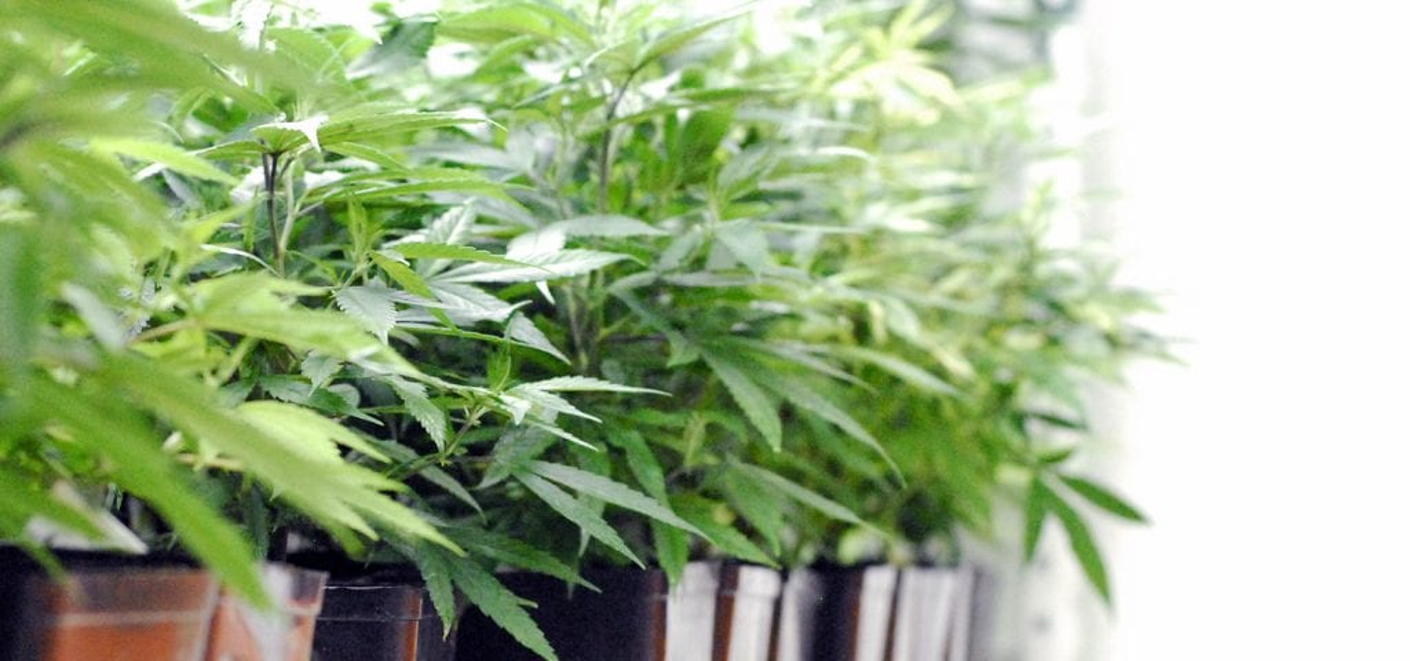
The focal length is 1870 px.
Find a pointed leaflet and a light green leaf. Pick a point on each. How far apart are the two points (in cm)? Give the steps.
Pointed leaflet: at (153, 477), depth ~ 60.6 cm
Light green leaf: at (609, 492), depth ~ 83.3 cm
Gap across the image ~ 13.9 cm
Depth gap = 83.3 - 60.6 = 22.7 cm
Total distance = sqrt(gap across the image**2 + depth gap**2) = sqrt(13.9**2 + 22.7**2) = 26.6 cm
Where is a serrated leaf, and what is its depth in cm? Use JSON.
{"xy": [534, 267], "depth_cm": 81.4}
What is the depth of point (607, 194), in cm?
103.4
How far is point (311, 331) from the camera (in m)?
0.673
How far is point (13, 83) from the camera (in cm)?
64.8
